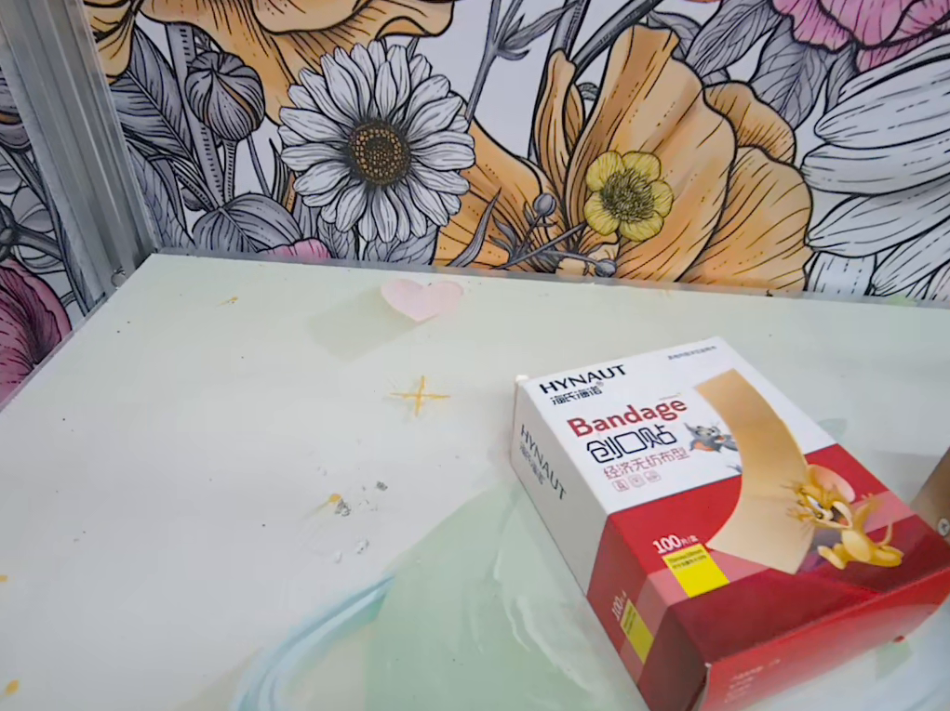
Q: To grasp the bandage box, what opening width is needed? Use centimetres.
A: approximately 11.0 cm
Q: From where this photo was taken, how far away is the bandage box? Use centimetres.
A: approximately 20.0 cm
